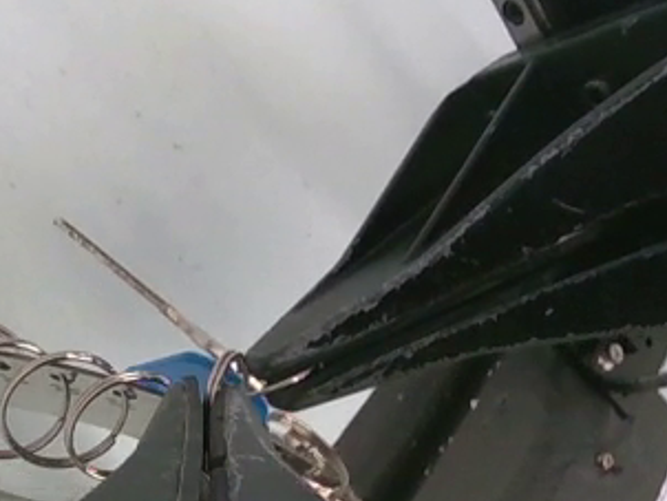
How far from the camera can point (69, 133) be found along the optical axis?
0.334m

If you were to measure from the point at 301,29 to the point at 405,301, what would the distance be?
301 mm

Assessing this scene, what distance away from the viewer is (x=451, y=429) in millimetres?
399

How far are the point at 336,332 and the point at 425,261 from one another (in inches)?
0.82

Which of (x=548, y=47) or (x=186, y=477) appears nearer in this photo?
(x=186, y=477)

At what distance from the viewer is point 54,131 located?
330 millimetres

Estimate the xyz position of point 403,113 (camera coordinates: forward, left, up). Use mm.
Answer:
(452, -34, 69)

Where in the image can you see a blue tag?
(171,367)

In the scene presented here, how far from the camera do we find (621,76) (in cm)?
15.7

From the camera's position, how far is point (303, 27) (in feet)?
1.414

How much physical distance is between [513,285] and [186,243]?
8.64 inches

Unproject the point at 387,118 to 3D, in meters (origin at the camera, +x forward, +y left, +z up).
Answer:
(0.444, -0.025, 0.066)

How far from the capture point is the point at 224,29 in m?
0.401

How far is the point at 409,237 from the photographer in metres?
0.175

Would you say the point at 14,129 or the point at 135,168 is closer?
the point at 14,129

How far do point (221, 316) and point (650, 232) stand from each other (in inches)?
8.97

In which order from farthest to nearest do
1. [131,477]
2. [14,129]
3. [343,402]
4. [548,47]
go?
1. [343,402]
2. [14,129]
3. [548,47]
4. [131,477]

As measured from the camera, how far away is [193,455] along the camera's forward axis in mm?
107
